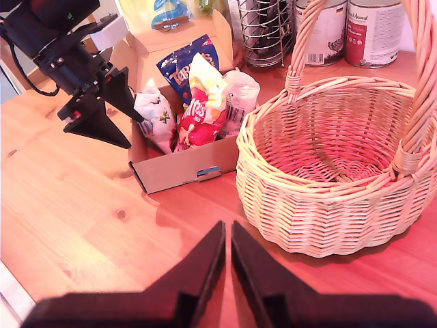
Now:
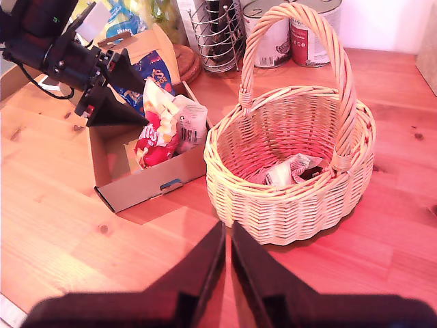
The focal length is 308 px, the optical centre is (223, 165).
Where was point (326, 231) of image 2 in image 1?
[373, 248]
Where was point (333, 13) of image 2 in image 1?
[398, 8]
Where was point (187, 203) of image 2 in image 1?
[212, 197]
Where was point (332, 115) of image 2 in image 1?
[395, 115]
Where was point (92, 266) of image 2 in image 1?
[103, 252]
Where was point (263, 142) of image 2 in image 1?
[307, 139]
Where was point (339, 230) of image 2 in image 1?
[390, 249]
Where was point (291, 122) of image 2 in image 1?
[342, 120]
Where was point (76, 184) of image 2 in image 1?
[101, 166]
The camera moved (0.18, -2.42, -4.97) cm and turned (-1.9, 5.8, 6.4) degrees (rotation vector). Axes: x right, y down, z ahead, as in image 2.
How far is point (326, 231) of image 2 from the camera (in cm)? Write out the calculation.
Same point in image 1: (373, 248)
Lens distortion: small
With the camera's turn undone = (373, 248) rotated by (1.9, -5.8, -6.4) degrees = (342, 219)
Parallax in x = 342 - 326 = 16 px
Pixels from centre = 342 - 223 = 119 px
Depth = (focal length * move right - pixels from centre * move ahead) / parallax = (308 * 0.18 - 119 * (-4.97)) / 16 = (55.44 - (-591.43)) / 16 = 646.87 / 16 = 40.4 cm
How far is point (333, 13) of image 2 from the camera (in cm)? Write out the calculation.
Same point in image 1: (398, 8)
Lens distortion: small
With the camera's turn undone = (398, 8) rotated by (1.9, -5.8, -6.4) degrees = (343, -14)
Parallax in y = -14 - 13 = -27 px
Pixels from centre = -14 - 165 = -179 px
Depth = (focal length * move down - pixels from centre * move ahead) / parallax = (308 * (-2.42) - (-179) * (-4.97)) / (-27) = (-745.36 - 889.63) / (-27) = -1634.99 / (-27) = 60.6 cm
